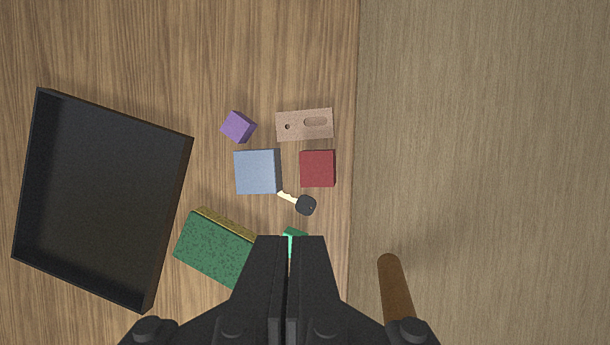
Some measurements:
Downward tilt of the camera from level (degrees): 78
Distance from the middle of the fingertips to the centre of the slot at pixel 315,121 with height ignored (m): 0.069
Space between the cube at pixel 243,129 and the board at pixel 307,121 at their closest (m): 0.028
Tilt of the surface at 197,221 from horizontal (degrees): 0
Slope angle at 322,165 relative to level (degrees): 0
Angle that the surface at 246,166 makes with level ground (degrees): 0
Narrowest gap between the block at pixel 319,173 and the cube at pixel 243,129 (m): 0.073
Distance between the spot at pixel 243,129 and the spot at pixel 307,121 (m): 0.083
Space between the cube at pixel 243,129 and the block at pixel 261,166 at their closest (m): 0.009
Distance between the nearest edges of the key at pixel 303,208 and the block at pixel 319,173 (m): 0.016
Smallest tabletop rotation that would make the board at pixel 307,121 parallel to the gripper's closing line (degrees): 5
